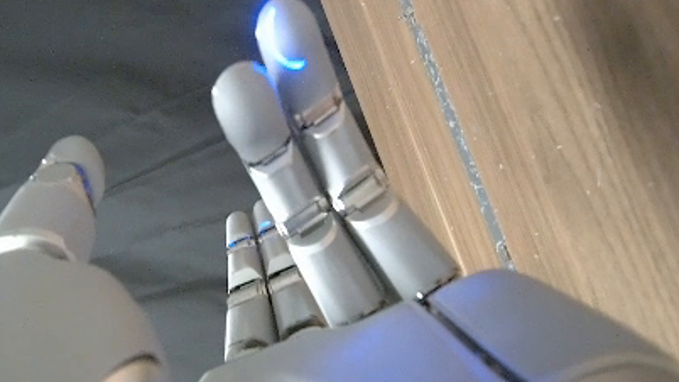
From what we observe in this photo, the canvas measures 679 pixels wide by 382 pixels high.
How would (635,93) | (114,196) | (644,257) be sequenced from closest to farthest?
(635,93) < (644,257) < (114,196)

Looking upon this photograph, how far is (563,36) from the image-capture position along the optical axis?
0.589 ft

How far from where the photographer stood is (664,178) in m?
0.16

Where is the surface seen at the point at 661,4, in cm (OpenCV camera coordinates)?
(9.0, -4.9, 14.1)

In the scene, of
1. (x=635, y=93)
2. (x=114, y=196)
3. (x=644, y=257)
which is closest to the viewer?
(x=635, y=93)

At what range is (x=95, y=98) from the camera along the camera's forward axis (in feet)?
1.88

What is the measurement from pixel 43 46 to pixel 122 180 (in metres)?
0.26

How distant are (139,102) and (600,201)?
597 mm

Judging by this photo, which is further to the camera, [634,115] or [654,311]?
[654,311]

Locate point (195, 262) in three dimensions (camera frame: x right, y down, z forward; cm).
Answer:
(-23.4, 10.6, 56.6)

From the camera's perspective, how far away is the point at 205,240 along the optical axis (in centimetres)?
56.9

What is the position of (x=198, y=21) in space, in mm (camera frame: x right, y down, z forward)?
(-227, -249, 592)

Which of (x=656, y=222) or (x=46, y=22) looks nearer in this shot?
(x=656, y=222)

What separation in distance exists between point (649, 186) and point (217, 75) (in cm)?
54.8

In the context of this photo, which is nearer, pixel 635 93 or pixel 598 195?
pixel 635 93

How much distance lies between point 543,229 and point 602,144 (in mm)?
71

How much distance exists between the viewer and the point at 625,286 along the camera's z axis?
0.19m

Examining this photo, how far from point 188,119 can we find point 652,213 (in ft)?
1.82

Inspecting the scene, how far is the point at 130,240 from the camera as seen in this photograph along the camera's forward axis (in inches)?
22.12

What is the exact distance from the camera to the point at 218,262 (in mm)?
568

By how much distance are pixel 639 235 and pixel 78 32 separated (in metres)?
0.73

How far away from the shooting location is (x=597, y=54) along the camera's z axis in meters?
0.17

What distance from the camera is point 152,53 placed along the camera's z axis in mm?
584
